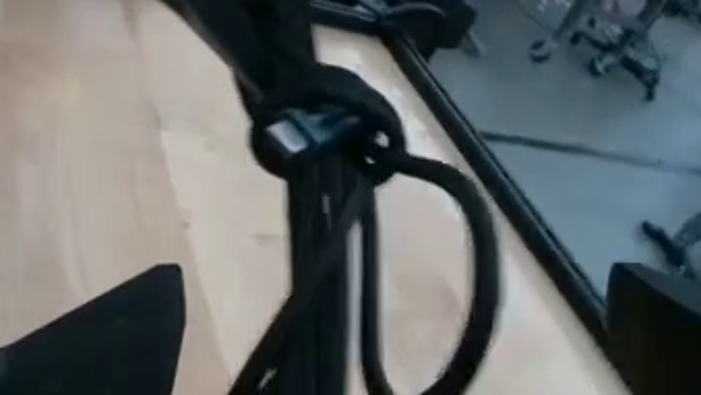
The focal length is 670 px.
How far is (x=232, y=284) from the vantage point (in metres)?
0.389

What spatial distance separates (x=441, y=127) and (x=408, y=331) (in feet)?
0.925

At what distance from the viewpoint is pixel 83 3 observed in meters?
0.537

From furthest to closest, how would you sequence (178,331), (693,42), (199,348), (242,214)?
1. (693,42)
2. (242,214)
3. (199,348)
4. (178,331)

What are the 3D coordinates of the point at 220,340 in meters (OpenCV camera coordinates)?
(-0.070, 0.076, 0.357)

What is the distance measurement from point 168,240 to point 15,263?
8.6 cm

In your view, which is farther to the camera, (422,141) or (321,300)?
(422,141)

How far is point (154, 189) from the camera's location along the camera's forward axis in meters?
0.416

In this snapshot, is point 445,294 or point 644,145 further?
point 644,145

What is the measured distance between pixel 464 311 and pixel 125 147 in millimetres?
254

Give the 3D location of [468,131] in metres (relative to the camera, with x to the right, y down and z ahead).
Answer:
(0.113, -0.064, 0.648)

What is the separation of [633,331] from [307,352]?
0.226 ft

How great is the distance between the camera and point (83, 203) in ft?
1.251

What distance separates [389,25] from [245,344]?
47.6cm

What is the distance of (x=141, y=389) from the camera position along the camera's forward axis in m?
0.088

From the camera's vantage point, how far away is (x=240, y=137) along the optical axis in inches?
19.65

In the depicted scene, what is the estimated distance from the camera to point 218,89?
1.743ft

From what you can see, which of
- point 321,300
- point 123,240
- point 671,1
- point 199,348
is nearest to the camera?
point 321,300

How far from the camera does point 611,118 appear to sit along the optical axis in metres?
3.417

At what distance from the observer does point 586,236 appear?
2401 millimetres

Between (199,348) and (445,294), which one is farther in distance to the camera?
(445,294)

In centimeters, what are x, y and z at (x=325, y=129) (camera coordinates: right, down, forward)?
(-0.6, -1.6, 15.9)

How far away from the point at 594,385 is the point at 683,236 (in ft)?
7.927
